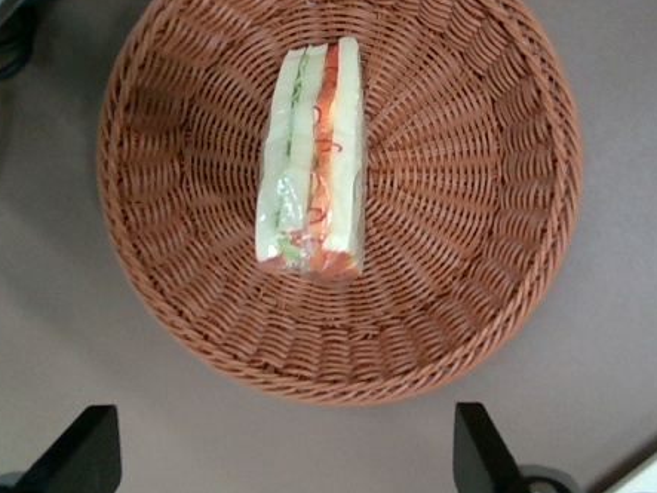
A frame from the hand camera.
Prompt: How far would the fingers have to move in a straight line to touch the soft sandwich at (313,158) in centimetres?
Response: 16.1 centimeters

Prompt: Should the end effector go left or right so it's aligned with the basket at (493,43)?
Response: right

Prompt: What vertical correction in the tool frame aligns the tool tip with the basket at (493,43) in centimetres?
Response: up: 13.0 centimeters

Prompt: Quick one: depth of the basket at (493,43) in centimetres?
Response: 33.8 centimeters

